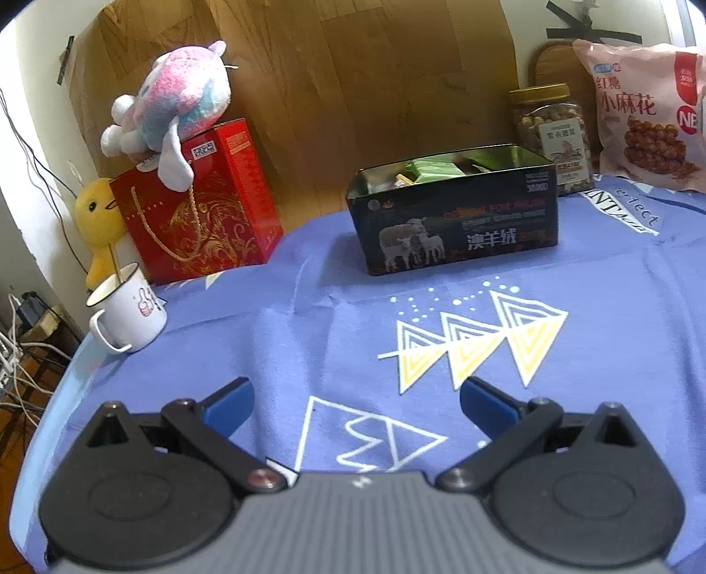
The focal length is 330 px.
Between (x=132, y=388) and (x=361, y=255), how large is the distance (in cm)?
29.2

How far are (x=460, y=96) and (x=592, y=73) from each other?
0.729 feet

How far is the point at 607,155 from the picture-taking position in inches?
14.32

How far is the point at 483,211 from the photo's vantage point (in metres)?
0.271

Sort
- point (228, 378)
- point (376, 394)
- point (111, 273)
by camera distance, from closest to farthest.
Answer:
1. point (376, 394)
2. point (228, 378)
3. point (111, 273)

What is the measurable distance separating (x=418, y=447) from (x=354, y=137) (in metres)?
0.416

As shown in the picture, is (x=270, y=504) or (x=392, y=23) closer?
(x=270, y=504)

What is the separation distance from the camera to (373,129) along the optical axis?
0.426 meters

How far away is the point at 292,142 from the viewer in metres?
0.437

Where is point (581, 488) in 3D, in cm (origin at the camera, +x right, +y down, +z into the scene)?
(4.3, 3.6, 4.6)

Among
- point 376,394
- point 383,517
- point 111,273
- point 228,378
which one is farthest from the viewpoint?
point 111,273

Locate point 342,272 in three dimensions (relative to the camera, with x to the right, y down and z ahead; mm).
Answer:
(-20, -30, 337)

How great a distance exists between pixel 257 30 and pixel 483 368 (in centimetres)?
50.2

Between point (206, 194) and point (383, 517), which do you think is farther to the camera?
point (206, 194)

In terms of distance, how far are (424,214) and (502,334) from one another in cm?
12.5

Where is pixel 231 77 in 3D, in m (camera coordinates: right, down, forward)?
(-0.194, -0.332, 0.376)

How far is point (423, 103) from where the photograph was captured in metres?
0.399

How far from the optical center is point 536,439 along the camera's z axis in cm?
6.9

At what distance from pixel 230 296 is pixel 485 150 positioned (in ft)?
1.150

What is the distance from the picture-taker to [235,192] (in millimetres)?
366

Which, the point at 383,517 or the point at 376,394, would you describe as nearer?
the point at 383,517

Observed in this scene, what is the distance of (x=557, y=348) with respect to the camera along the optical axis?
0.633 ft

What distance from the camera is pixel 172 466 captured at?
5.5 centimetres
